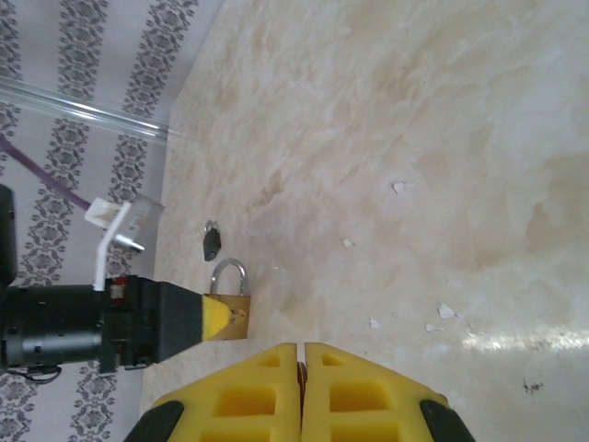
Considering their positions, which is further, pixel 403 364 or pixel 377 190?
pixel 377 190

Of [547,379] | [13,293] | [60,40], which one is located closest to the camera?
[547,379]

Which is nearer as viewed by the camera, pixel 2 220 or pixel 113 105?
pixel 2 220

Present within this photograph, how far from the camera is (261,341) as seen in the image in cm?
31.0

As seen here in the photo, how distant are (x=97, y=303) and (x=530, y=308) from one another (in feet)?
0.845

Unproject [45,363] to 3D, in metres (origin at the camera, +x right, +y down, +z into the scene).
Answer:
(-0.168, 0.093, 0.241)

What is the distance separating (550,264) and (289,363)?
111 millimetres

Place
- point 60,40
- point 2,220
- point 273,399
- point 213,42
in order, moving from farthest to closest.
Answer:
point 60,40 → point 213,42 → point 2,220 → point 273,399

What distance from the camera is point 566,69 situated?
139mm

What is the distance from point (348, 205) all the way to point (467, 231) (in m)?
0.089

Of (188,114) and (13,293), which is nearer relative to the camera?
(13,293)

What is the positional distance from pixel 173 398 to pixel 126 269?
82.5 cm

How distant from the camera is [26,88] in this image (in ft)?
2.571

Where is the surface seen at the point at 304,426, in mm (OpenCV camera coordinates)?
(2, 32, 57)

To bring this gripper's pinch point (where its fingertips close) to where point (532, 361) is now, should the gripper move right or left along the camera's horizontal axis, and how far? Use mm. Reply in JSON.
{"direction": "right", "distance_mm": 87}

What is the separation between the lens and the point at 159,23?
0.661 meters

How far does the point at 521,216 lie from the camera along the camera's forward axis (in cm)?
14.4

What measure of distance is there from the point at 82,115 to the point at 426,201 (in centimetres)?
90.3

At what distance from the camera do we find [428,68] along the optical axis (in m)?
0.199

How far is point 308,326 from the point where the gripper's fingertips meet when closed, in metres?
0.167

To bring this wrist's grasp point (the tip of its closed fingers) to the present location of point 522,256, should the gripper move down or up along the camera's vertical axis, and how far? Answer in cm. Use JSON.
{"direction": "up", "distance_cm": 2.3}

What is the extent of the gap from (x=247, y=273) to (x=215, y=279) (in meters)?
0.084

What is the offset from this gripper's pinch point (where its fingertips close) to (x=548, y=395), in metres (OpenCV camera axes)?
(0.089, 0.025, 0.033)

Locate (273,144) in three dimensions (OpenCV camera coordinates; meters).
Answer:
(-0.020, -0.079, 0.353)

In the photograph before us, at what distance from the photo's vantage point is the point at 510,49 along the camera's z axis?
0.159m

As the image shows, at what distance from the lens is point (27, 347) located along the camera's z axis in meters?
0.232

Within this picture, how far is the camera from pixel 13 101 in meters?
0.780
